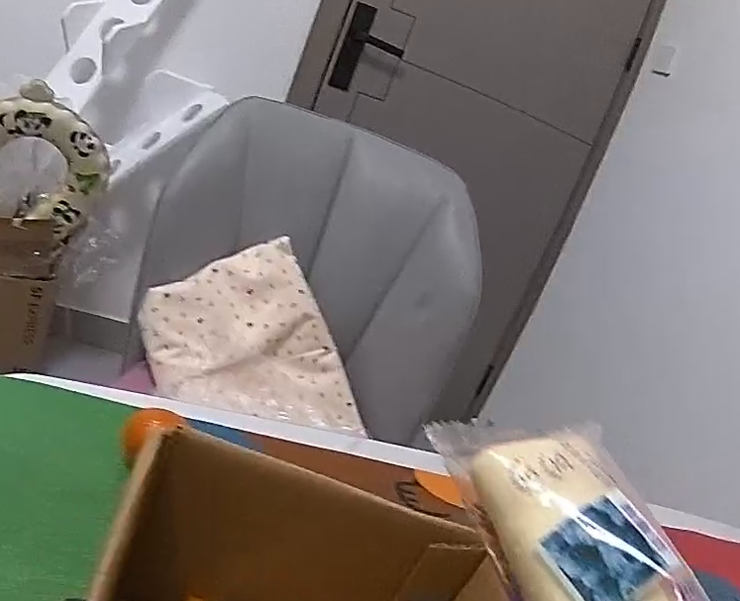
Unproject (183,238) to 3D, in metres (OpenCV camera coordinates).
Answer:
(-0.248, -0.088, 0.977)

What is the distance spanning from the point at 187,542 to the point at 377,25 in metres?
1.726

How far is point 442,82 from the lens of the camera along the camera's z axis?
1.913 m

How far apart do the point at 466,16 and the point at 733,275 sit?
0.932 m

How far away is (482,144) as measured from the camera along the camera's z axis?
1998mm

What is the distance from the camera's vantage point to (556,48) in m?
1.930

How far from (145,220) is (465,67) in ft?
3.036

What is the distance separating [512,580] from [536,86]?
6.375 ft

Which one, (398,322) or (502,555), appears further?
(398,322)

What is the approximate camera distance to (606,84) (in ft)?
6.542

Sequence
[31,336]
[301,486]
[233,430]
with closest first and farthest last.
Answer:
[301,486] → [233,430] → [31,336]

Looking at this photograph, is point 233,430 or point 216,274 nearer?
point 233,430

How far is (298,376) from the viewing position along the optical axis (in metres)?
1.012

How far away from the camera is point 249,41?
177.0cm

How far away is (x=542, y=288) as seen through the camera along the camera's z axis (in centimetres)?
217.8

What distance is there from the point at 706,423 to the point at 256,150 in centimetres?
102.6

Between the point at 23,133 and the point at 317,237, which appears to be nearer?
the point at 317,237

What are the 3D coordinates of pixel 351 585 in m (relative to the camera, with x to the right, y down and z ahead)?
(-0.006, 0.125, 0.310)

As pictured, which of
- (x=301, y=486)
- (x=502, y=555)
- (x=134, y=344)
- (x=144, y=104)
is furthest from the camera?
(x=144, y=104)

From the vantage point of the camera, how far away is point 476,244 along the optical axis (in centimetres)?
108.0

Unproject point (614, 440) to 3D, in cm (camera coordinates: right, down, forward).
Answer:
(58.4, 30.6, 166.2)

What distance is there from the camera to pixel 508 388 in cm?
220.0

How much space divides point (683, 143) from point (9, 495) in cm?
176.8
